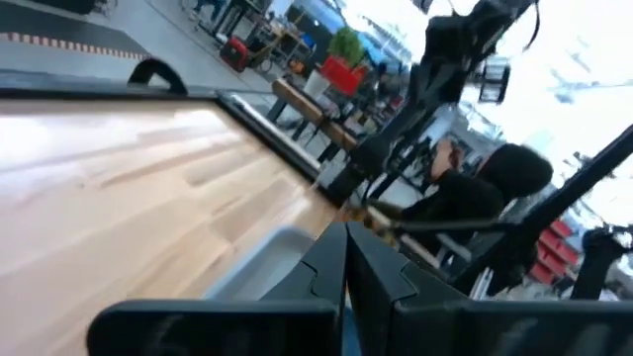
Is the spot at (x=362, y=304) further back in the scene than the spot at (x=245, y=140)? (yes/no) No.
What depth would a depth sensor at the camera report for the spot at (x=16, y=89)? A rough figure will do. 34 centimeters.
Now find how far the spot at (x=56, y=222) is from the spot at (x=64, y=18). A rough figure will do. 347 centimeters.
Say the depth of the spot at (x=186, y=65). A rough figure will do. 385 centimeters.
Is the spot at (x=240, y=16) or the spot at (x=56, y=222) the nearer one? The spot at (x=56, y=222).
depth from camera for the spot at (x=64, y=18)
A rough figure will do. 274 centimeters.
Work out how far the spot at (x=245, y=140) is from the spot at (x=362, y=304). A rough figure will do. 66 centimeters.
